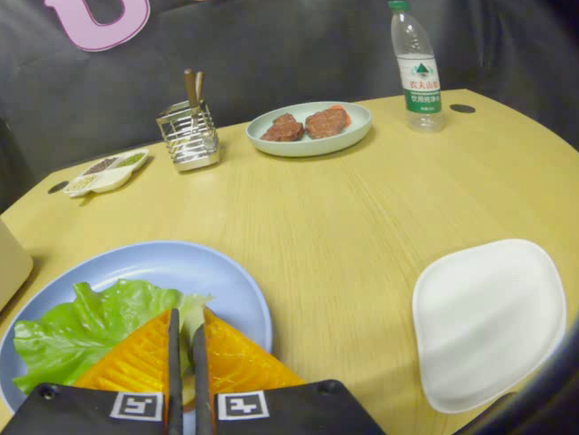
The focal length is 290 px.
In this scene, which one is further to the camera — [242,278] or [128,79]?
[128,79]

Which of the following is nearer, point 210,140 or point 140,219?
point 140,219

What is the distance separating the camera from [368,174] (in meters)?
0.36

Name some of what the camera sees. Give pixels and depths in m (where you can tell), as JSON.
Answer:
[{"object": "small divided condiment dish", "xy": [109, 173], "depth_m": 0.495}, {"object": "green lettuce leaf", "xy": [77, 336], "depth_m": 0.152}, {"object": "wooden table", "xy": [372, 206], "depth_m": 0.300}, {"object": "wire utensil holder", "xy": [191, 135]}, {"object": "blue plate", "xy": [185, 263], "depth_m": 0.242}, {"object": "white tray", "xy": [488, 322]}]

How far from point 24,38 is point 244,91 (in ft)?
2.44

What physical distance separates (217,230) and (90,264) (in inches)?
5.49

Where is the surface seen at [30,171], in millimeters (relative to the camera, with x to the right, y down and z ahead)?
(-852, -172, 688)

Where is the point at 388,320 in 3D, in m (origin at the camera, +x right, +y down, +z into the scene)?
(0.074, 0.079, 0.185)

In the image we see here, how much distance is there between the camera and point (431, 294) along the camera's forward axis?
17.8cm

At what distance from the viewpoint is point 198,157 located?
45.1 cm

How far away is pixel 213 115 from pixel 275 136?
34.5 centimetres

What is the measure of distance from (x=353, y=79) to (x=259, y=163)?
47.4cm

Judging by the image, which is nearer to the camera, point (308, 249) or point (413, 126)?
point (308, 249)

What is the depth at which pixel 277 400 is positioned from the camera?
71 mm

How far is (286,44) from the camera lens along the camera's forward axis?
62.9 cm

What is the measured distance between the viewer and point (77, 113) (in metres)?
0.64

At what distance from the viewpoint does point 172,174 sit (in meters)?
0.47

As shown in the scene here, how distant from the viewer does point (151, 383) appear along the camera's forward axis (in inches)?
3.01
